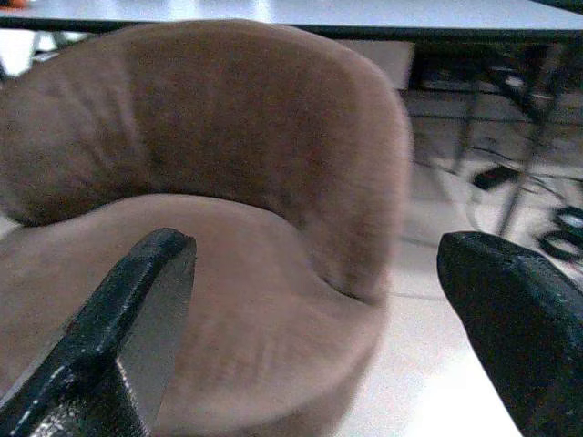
### Guess how far point [334, 179] is from the lens. Roughly is fine.
58 centimetres

### Range to point [135, 137]? Roughly is fine.
79 centimetres

### camera to point [322, 94] distance pls
Roughly is fine.
64 centimetres

### From the camera, how far is point [338, 300]? Roughly is fine.
60 centimetres

